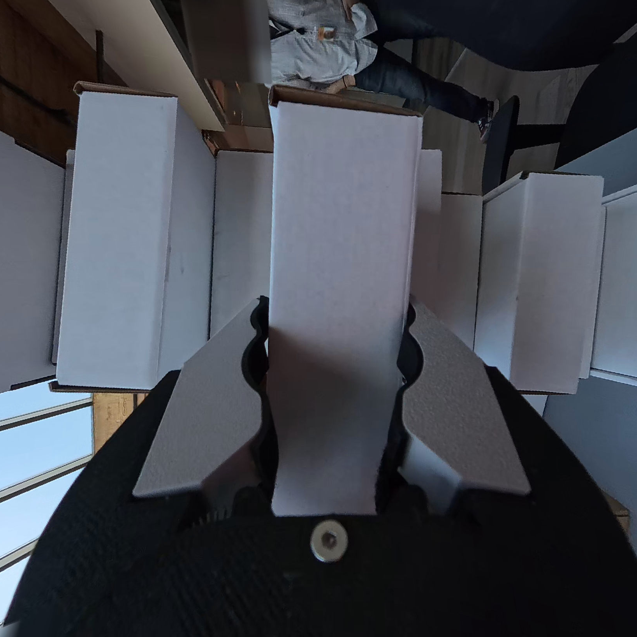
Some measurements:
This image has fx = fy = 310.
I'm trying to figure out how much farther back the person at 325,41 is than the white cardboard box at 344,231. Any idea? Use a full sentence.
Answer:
Relative to the white cardboard box at 344,231, the person at 325,41 is further back by 1637 mm.
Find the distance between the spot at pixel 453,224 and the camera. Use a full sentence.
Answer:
Relative to the camera, the spot at pixel 453,224 sits at a depth of 264 mm.
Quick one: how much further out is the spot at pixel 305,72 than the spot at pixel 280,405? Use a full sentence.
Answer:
The depth offset of the spot at pixel 305,72 relative to the spot at pixel 280,405 is 1712 mm.
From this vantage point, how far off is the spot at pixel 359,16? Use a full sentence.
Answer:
The camera sees the spot at pixel 359,16 at a depth of 1735 mm.
